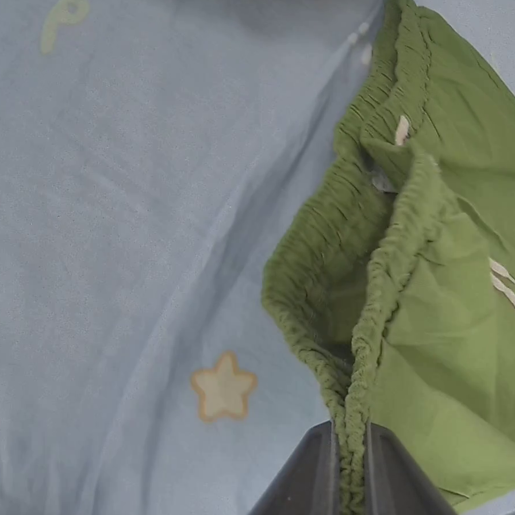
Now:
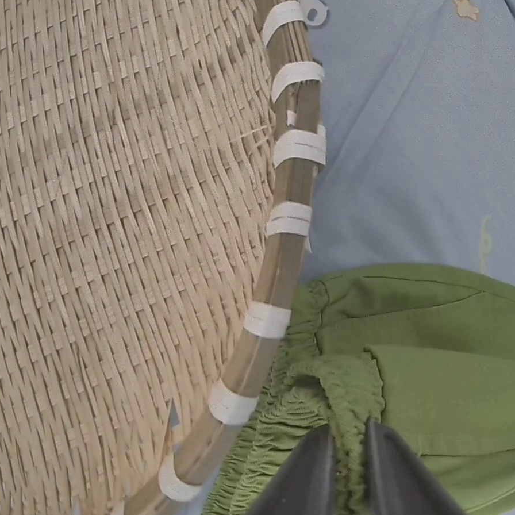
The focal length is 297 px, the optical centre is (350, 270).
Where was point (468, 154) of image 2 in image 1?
[475, 14]
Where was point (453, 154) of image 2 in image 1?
[467, 8]
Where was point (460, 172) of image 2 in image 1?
[472, 18]
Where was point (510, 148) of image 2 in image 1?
[500, 27]
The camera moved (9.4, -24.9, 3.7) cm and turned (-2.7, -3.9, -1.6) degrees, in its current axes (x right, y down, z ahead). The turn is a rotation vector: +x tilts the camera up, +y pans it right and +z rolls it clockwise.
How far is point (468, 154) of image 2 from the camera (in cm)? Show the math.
In image 1: (475, 14)
Lens distortion: too large to triangulate
Depth by eye ≈ 23.1 cm
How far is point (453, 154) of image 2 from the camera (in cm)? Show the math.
In image 1: (467, 8)
Lens distortion: too large to triangulate
Depth by eye ≈ 22.1 cm
